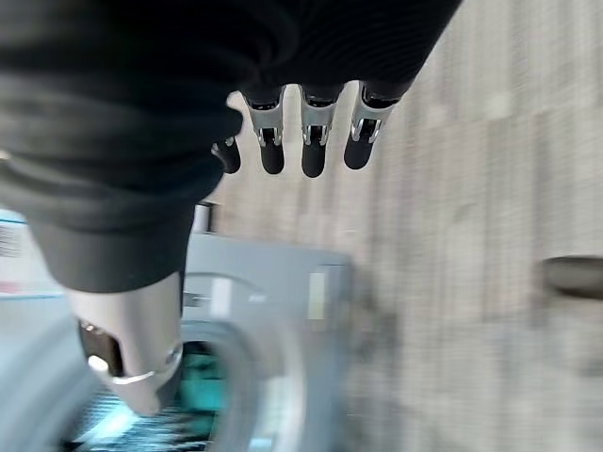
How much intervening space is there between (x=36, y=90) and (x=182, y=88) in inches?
0.76

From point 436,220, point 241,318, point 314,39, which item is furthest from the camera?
point 436,220

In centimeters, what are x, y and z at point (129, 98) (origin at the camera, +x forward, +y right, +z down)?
(4.3, -2.3, -2.1)

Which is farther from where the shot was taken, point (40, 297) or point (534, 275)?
point (534, 275)

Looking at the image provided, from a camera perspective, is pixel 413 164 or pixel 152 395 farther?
pixel 413 164

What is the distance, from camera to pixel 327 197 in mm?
722

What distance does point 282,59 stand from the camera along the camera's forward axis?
0.070 m

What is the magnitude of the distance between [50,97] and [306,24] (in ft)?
0.155

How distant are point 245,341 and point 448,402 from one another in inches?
15.56

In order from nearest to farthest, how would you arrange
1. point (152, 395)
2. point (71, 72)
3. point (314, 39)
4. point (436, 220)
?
point (71, 72) < point (314, 39) < point (152, 395) < point (436, 220)

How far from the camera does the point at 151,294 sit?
2.72 inches

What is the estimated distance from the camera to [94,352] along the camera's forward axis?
77 millimetres

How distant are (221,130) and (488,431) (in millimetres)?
667

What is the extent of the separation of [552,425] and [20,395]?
69.2cm

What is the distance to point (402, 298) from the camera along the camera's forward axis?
596 mm

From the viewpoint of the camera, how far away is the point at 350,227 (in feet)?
2.222

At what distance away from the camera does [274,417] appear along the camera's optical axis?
18.81 inches

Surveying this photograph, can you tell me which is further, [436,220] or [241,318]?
[436,220]

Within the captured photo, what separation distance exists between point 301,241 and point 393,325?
28.8cm

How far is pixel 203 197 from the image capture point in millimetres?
64

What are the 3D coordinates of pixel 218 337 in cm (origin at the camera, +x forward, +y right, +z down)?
(40.1, -9.3, 13.2)

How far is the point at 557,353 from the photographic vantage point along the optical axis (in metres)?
0.460

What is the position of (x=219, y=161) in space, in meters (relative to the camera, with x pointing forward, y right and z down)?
(0.066, -0.015, -0.017)
